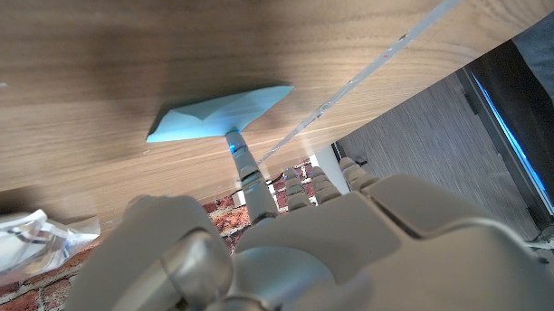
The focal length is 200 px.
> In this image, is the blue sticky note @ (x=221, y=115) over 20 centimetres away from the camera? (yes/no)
No.
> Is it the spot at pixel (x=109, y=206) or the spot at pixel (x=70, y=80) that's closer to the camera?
The spot at pixel (x=70, y=80).
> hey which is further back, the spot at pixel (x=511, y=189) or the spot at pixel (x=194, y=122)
The spot at pixel (x=511, y=189).
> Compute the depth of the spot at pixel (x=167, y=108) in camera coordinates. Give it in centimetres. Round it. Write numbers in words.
Eleven centimetres.
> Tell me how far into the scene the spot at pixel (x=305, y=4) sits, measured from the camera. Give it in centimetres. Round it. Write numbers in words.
Eight centimetres.
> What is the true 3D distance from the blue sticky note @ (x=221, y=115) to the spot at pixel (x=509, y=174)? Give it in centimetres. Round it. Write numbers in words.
One hundred fifty-three centimetres.
